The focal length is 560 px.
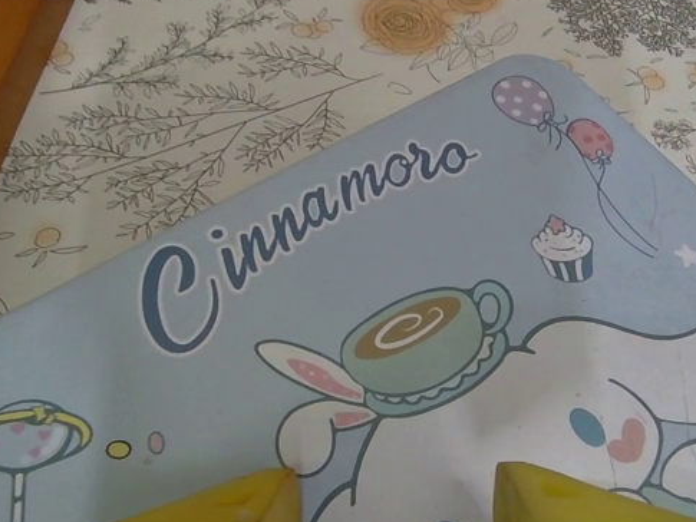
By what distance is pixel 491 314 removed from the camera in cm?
11.1

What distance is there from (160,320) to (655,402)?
0.322 ft

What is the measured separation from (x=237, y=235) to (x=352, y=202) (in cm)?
2.5

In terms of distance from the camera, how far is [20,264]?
0.197 m

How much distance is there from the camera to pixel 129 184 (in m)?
0.215

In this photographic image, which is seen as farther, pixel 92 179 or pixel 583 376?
pixel 92 179

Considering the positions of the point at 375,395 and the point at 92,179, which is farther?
the point at 92,179

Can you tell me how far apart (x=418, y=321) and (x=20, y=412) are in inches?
2.88

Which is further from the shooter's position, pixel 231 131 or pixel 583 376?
pixel 231 131

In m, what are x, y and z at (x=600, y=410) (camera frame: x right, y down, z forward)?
(0.049, 0.029, 0.104)

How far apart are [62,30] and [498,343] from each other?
0.239 m

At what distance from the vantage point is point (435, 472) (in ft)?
0.316

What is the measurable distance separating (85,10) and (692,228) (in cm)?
25.9

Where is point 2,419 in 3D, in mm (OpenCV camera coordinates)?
(-60, 28, 99)

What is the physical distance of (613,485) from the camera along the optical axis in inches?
3.82

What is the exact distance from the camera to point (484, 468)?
0.097 meters

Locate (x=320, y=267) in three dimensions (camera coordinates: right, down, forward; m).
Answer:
(-0.005, 0.001, 0.115)

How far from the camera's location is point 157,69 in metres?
0.244

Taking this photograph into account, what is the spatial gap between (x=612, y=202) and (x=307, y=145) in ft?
0.432

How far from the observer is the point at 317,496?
0.094m

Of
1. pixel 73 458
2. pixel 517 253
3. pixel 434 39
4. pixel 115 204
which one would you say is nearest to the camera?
pixel 73 458

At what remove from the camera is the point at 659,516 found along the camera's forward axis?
0.217 ft

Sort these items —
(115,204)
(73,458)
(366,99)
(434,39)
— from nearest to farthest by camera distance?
(73,458) → (115,204) → (366,99) → (434,39)
